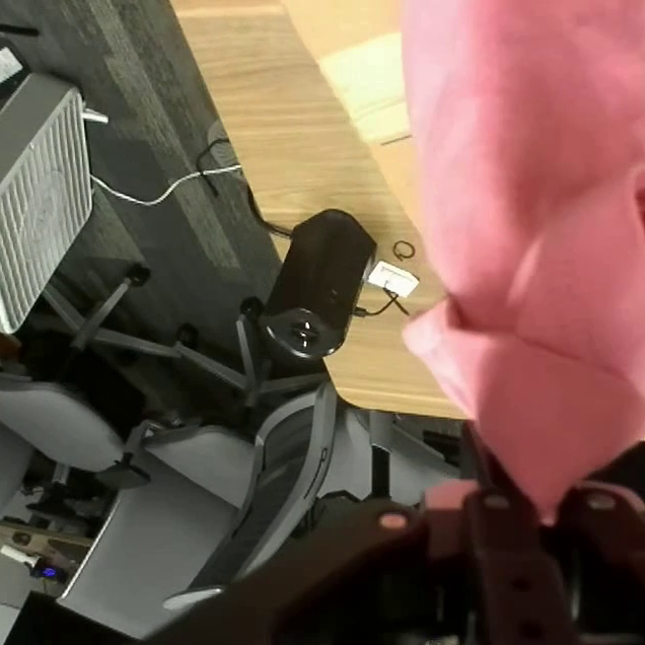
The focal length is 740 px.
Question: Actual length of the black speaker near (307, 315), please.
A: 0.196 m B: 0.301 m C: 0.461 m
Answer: A

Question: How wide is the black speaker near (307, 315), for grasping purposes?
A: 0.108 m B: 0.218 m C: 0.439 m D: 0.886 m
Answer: A

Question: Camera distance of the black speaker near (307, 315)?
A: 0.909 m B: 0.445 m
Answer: A

